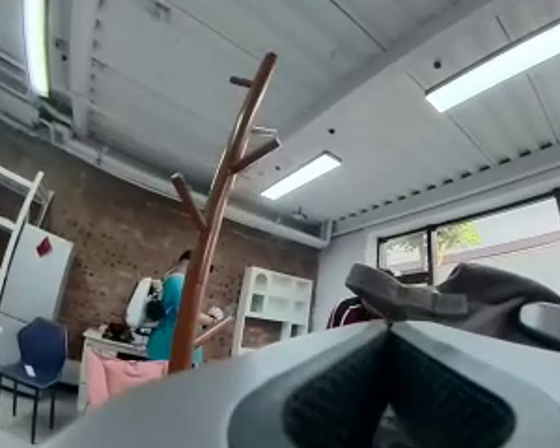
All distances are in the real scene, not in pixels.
Input: Let me check the distance from the spot at (144, 251) to the spot at (316, 23).
Output: ~3.23 metres
Input: Let me check the distance from the spot at (251, 56) to the spot at (176, 129).
Output: ~1.44 metres
Input: Let me check the distance from the spot at (544, 170) to the spot at (314, 210).
Output: ~3.23 metres
